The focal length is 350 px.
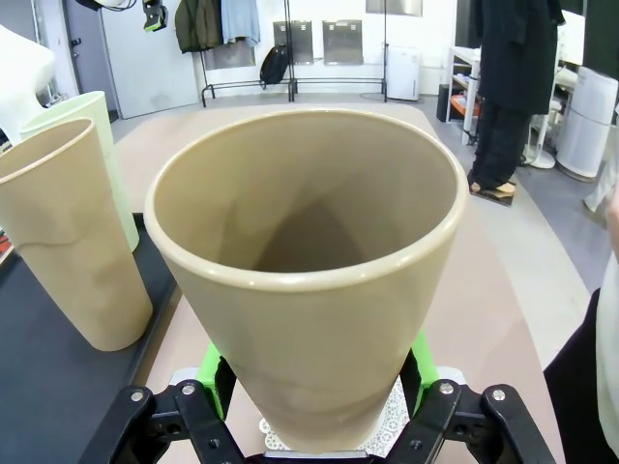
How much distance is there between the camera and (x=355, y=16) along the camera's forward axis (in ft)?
10.298

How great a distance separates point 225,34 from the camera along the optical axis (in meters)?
3.140

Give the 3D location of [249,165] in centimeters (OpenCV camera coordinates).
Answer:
(-2.1, -2.6, 11.2)

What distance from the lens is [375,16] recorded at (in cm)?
312.4

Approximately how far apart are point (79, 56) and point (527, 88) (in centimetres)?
501.3

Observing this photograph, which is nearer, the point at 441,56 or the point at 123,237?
the point at 123,237

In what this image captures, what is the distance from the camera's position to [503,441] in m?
0.074

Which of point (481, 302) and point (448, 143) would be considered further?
point (448, 143)

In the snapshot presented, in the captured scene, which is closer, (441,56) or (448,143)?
(448,143)

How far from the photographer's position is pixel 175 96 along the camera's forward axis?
3.690 m

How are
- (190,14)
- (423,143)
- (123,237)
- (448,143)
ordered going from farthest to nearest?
1. (190,14)
2. (448,143)
3. (123,237)
4. (423,143)

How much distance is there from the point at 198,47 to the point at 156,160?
3478 millimetres

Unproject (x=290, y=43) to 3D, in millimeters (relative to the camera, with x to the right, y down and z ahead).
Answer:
(-221, -2118, 3287)

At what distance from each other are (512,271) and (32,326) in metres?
1.755

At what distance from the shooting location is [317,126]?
111 millimetres

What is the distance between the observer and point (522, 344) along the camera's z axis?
223mm

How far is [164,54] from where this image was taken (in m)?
3.363

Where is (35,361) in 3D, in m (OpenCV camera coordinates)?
(-0.233, 0.099, 0.218)

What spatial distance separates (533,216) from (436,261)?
2.197m

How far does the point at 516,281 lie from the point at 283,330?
1695 mm

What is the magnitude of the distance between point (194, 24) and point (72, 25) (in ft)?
6.795

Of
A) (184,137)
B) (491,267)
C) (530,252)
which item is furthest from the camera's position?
(530,252)

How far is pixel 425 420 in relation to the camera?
0.082 metres
